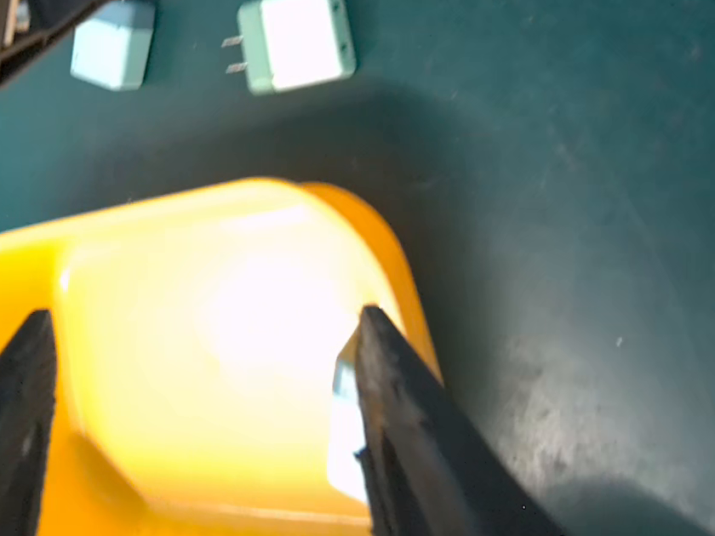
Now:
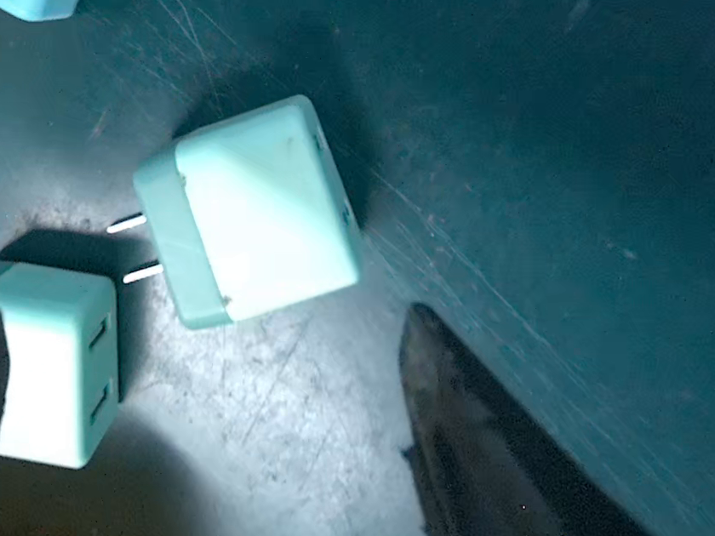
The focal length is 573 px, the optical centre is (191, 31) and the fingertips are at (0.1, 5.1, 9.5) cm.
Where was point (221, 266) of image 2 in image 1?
out of view
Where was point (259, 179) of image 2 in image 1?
out of view
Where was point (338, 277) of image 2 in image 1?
out of view
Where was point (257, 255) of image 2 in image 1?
out of view
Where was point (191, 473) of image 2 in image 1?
[414, 90]
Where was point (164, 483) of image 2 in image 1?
[397, 104]
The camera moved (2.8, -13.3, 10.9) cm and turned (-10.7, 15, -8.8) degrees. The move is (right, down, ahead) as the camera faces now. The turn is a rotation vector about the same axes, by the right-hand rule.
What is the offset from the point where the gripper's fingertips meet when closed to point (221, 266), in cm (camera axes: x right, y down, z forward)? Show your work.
Same point in image 1: out of view, so can't triangulate
Estimated depth ~ 13.3 cm
Right of the camera ~ 0.7 cm
Down from the camera ~ 5.1 cm
From the fingertips = (right, down, depth) - fingertips = (0.7, 5.1, 13.3) - (0.1, 5.1, 9.5) = (0.6, 0.0, 3.8) cm
Between the fingers? no
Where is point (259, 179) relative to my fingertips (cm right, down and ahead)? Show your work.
Same point in image 1: out of view, so can't triangulate
Estimated depth ~ 13.1 cm
Right of the camera ~ 1.6 cm
Down from the camera ~ 3.2 cm
From the fingertips = (right, down, depth) - fingertips = (1.6, 3.2, 13.1) - (0.1, 5.1, 9.5) = (1.5, -1.9, 3.6) cm
Between the fingers? no
